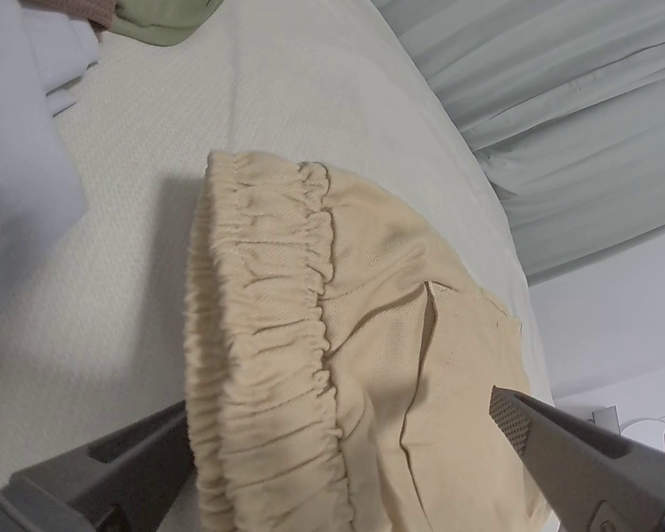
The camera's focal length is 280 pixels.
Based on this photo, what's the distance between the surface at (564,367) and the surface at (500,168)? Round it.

About 1.50 m

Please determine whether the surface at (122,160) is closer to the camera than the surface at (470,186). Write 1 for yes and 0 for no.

1

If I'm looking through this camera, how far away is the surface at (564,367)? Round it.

About 1.55 m

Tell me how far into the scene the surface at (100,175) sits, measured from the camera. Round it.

About 0.07 m

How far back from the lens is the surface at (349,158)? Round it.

About 0.19 m

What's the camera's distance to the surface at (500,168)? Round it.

About 1.19 m

